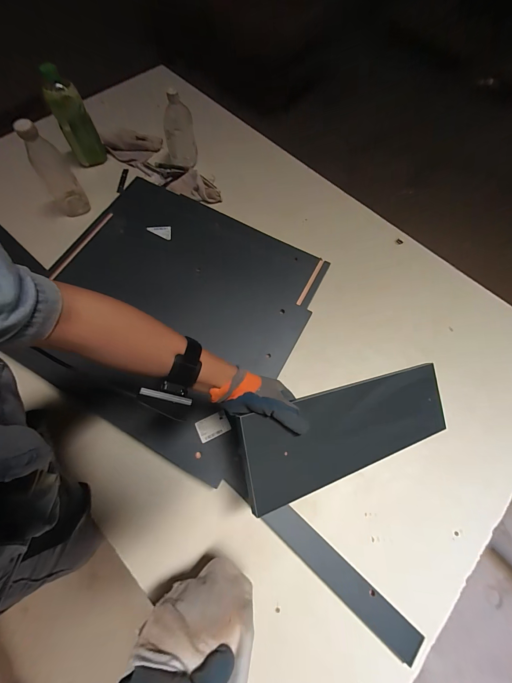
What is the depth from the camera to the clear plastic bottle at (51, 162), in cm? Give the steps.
Edge pixels: (21, 118), (81, 216)
Real size across the view ~ 28.1 cm
Apparent size = sqrt((81 - 21)**2 + (216 - 118)**2) = 115 px
Focal length ~ 290 px
Depth = focal length * real size / apparent size = 290 * 28.1 / 115 = 70.9 cm
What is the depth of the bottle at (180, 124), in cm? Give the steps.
Edge pixels: (172, 89), (185, 169)
Real size across the view ~ 22.3 cm
Apparent size = sqrt((185 - 172)**2 + (169 - 89)**2) = 81 px
Depth = focal length * real size / apparent size = 290 * 22.3 / 81 = 79.8 cm
